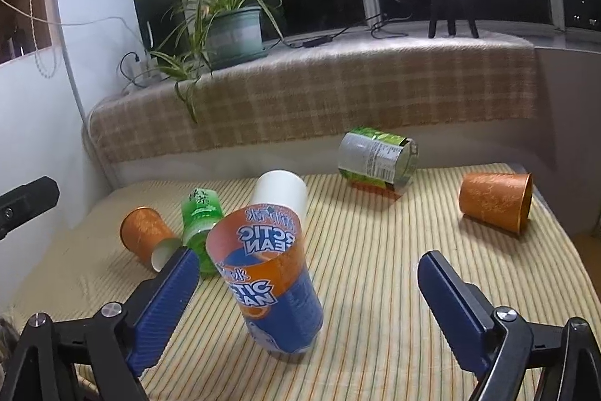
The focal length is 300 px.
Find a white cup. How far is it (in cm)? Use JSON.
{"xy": [278, 187], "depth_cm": 35.2}
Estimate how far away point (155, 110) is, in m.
0.52
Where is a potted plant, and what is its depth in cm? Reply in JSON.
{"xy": [222, 11], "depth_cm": 52.1}
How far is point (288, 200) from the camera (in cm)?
33.4
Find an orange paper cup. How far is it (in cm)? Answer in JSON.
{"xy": [497, 200], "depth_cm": 27.8}
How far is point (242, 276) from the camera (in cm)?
16.8
